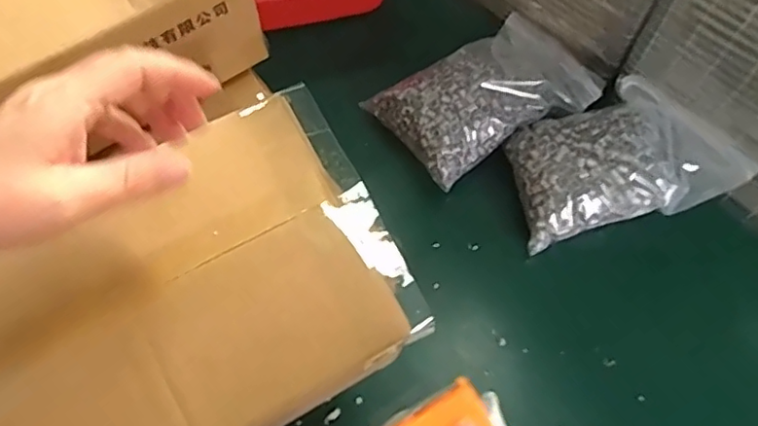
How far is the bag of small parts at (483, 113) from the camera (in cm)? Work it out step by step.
Edges: (406, 147), (567, 51)
Actual span ≈ 19.6 cm
Span in pixels = √((567 − 406)² + (147 − 51)²) = 187 px
Focal length ≈ 590 px
Distance from the camera = focal length × actual span ÷ span in pixels = 590 × 19.6 ÷ 187 = 61.8 cm
